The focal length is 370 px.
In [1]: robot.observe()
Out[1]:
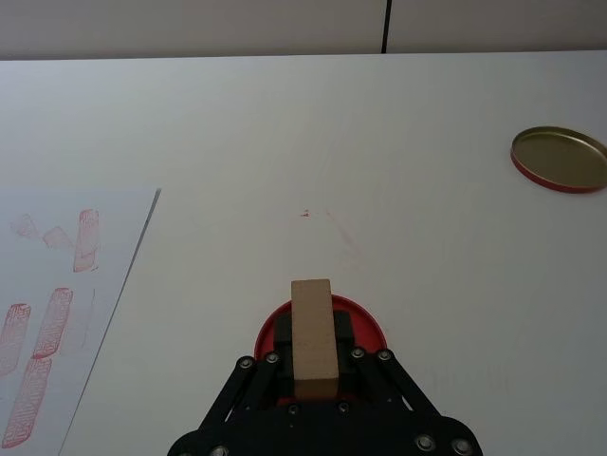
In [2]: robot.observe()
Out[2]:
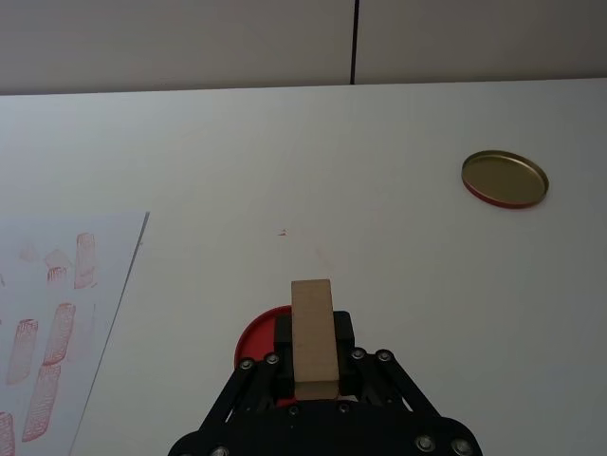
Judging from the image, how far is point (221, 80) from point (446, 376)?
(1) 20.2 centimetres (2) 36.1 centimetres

2

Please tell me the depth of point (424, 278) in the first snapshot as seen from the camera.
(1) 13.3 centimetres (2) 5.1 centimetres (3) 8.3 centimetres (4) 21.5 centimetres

4

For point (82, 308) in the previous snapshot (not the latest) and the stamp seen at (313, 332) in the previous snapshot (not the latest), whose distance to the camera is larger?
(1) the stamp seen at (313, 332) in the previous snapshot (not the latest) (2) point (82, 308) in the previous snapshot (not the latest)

2

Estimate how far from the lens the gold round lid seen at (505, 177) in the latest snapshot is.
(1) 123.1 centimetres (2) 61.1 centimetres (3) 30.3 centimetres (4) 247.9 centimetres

3

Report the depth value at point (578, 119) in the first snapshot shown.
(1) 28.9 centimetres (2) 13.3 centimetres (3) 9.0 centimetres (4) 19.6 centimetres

1

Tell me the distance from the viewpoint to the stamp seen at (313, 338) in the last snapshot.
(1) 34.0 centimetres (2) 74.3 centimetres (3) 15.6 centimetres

3

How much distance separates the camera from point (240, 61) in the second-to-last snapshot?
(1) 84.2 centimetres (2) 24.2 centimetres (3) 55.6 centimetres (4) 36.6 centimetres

4

